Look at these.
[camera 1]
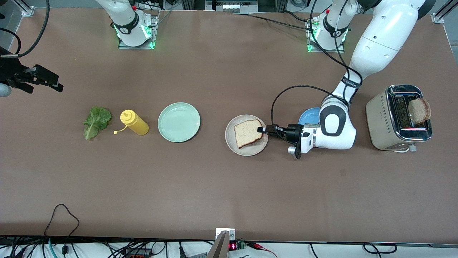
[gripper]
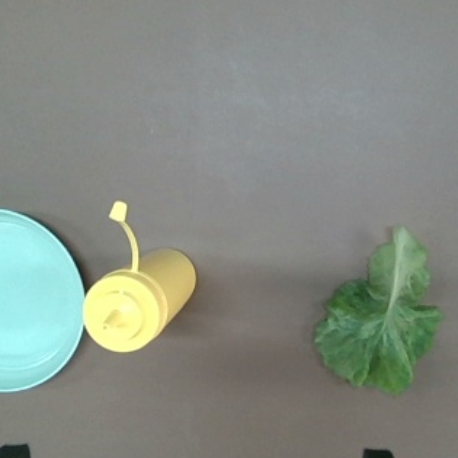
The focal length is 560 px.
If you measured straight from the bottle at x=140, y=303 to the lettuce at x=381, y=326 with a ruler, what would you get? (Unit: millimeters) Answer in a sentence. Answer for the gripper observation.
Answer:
A string stretched from the bottle at x=140, y=303 to the lettuce at x=381, y=326 would measure 257 mm.
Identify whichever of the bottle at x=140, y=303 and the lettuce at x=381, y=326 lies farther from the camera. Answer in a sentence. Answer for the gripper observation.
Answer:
Of the bottle at x=140, y=303 and the lettuce at x=381, y=326, the one sitting further away is the lettuce.
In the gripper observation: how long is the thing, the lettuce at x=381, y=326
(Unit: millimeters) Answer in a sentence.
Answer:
The longest measurement of the lettuce at x=381, y=326 is around 156 mm.
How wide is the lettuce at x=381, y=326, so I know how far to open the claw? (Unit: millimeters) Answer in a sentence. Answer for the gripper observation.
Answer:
The true width of the lettuce at x=381, y=326 is 108 mm.
